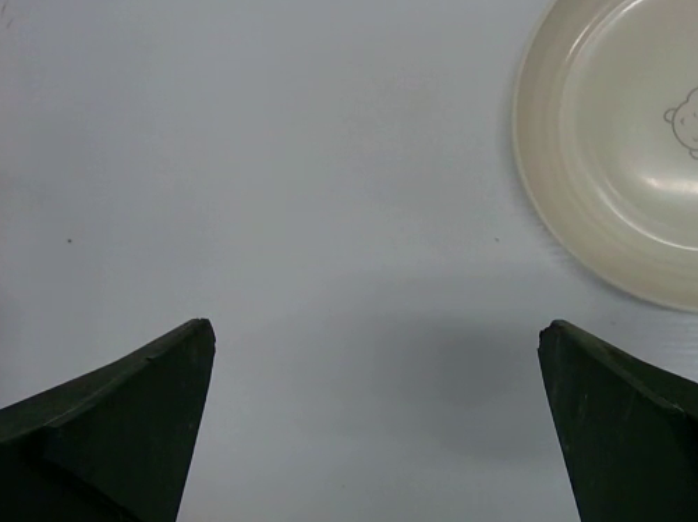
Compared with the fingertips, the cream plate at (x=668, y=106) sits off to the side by 150 mm to the right.
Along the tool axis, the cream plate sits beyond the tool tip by 157 mm.
